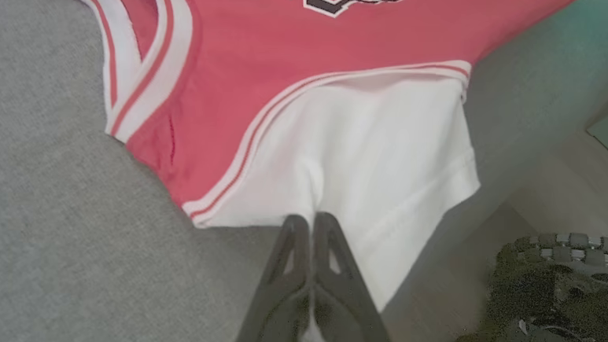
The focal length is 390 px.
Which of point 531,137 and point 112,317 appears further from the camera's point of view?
point 531,137

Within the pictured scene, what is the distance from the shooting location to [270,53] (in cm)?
22.8

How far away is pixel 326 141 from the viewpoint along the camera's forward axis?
0.129 metres

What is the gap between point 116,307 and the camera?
17.7 centimetres

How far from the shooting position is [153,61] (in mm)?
211

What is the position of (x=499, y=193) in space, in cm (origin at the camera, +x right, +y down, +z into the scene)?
(13.8, 1.6, 26.7)

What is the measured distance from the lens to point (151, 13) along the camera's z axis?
0.228 metres

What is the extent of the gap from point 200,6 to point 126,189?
0.396 feet

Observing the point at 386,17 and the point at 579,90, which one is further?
the point at 579,90

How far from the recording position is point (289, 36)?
0.239 meters

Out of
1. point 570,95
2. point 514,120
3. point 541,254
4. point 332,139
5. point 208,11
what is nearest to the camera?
point 332,139

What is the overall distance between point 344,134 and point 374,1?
0.171 meters

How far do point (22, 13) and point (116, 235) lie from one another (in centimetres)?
14.3

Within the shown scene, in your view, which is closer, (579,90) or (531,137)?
(531,137)

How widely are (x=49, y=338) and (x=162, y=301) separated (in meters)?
0.049

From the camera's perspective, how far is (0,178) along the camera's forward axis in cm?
18.2

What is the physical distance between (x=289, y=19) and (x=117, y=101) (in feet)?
0.380

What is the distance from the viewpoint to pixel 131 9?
0.227 m

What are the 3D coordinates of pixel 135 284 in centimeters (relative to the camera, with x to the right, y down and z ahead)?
(-8.1, 5.4, 18.2)

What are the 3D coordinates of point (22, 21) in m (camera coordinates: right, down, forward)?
(-0.158, -0.084, 0.217)

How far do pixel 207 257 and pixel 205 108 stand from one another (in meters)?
0.079

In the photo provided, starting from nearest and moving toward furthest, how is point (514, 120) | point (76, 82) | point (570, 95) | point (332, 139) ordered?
point (332, 139) < point (76, 82) < point (514, 120) < point (570, 95)

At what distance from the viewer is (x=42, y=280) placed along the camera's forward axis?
172 millimetres
